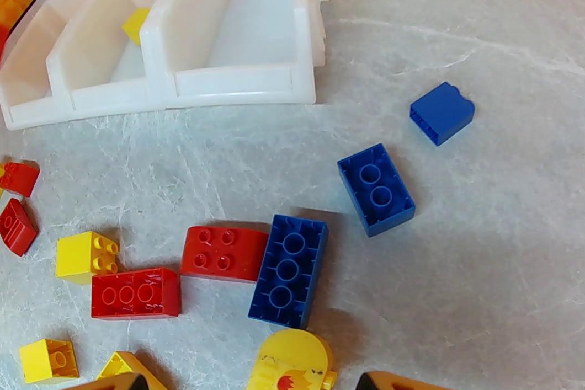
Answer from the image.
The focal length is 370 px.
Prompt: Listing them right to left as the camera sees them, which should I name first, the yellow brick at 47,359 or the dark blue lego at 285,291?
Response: The dark blue lego

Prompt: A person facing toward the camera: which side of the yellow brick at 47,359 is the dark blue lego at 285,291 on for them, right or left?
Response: Left

